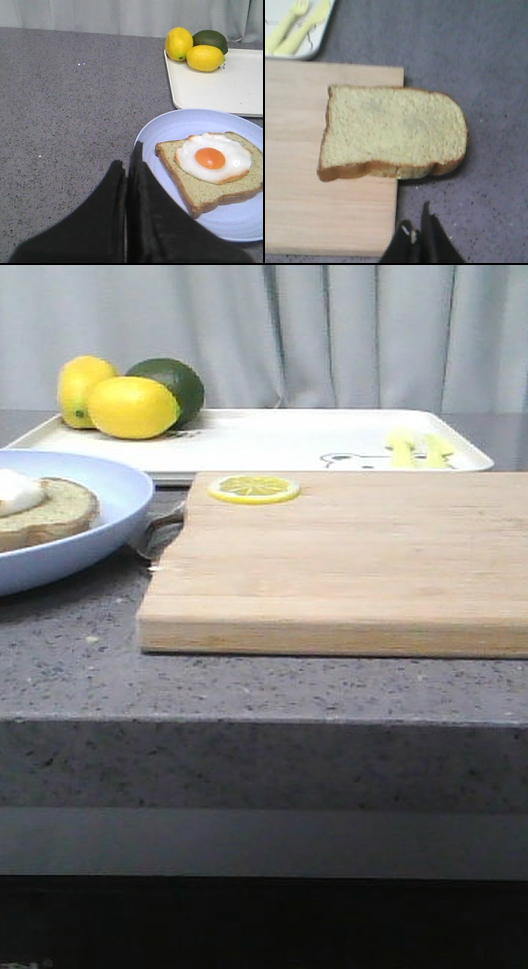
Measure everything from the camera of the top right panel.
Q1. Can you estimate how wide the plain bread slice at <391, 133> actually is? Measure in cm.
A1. The plain bread slice at <391, 133>: about 13.9 cm.

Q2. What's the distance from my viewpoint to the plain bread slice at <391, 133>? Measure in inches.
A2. Somewhere near 12.6 in.

